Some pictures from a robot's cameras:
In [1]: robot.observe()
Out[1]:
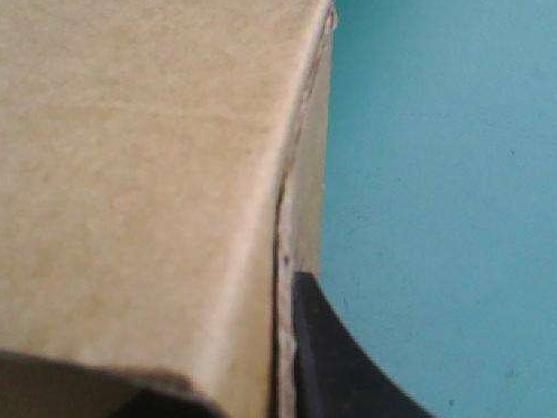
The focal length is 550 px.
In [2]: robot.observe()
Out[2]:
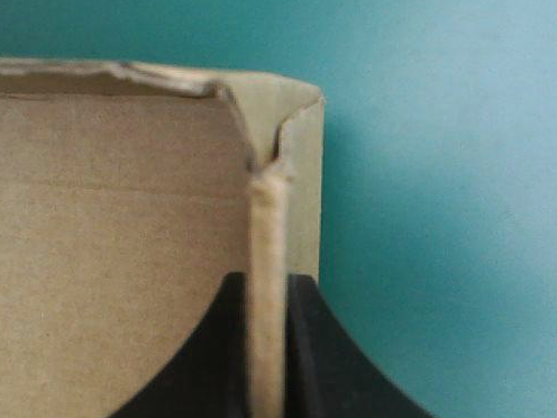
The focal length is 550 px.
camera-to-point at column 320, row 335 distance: 3.7 inches.
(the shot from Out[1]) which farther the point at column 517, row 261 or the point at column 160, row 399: The point at column 517, row 261.
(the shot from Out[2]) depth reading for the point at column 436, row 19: 7.4 inches.
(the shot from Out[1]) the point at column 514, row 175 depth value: 14.9 inches.
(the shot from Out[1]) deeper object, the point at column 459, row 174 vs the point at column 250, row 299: The point at column 459, row 174.
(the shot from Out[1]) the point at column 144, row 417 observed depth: 2.8 inches.
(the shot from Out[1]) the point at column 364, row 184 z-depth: 14.7 inches.
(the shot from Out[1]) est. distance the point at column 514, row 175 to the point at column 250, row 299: 13.5 inches.
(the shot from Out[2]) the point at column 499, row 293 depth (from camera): 7.2 inches.
